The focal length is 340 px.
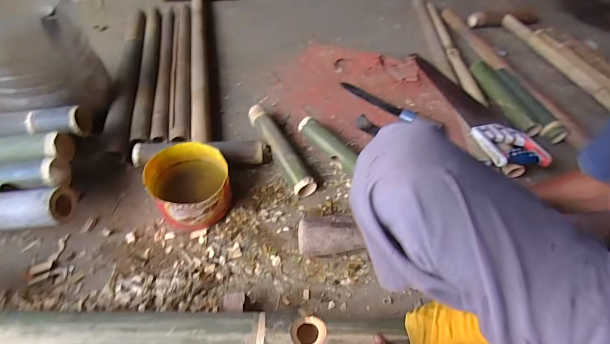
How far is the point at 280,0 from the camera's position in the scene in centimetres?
136.5

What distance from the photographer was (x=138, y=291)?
57.7cm

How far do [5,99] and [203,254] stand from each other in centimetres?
49.5

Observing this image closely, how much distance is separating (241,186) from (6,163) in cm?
42.2

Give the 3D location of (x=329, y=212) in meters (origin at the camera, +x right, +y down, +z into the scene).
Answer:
(0.051, 0.085, 0.721)

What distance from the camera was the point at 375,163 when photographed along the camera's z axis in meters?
0.280

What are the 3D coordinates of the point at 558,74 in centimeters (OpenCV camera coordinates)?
(75.2, -29.0, 101.7)

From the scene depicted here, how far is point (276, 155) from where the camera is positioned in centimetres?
77.0

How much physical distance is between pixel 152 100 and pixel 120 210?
0.292 m

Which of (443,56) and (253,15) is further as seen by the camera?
(253,15)

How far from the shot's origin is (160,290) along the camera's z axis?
1.929ft

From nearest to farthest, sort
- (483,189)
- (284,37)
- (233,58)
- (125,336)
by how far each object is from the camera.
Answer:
(483,189), (125,336), (233,58), (284,37)

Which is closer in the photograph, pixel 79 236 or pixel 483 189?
pixel 483 189

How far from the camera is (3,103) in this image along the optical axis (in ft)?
2.214

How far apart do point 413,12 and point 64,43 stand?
102.9cm

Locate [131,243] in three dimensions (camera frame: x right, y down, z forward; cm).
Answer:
(-32.8, 13.5, 64.9)

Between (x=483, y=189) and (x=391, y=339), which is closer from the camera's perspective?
(x=483, y=189)

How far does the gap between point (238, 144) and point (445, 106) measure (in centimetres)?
55.0

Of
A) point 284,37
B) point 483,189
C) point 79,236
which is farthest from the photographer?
point 284,37

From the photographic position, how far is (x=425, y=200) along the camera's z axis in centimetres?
25.8

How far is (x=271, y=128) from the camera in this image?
2.601ft

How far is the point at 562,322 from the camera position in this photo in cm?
31.5

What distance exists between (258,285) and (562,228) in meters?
0.466
